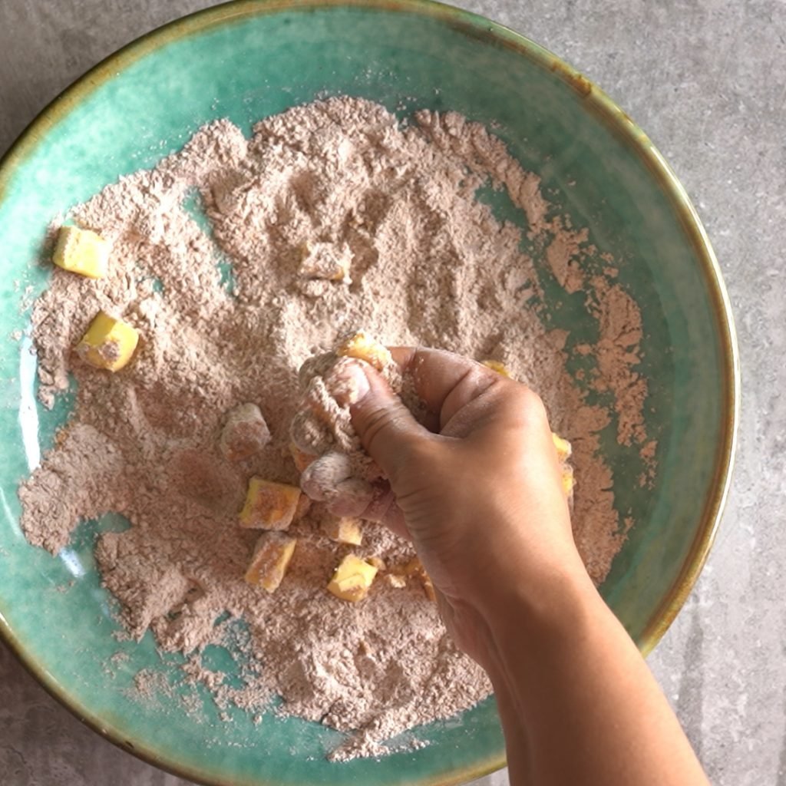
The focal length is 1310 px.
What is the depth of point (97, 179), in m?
0.564
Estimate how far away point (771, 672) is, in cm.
64.0
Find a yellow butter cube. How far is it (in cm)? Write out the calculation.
Location: (107, 342)
Edges: (77, 354), (138, 333)
Size in pixels = √((138 − 77)² + (354 − 333)²) = 65 px
True size ≈ 2.7 cm
Distance = focal length × true size ÷ size in pixels = 1310 × 2.7 ÷ 65 = 54.4 cm
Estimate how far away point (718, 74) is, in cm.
62.7
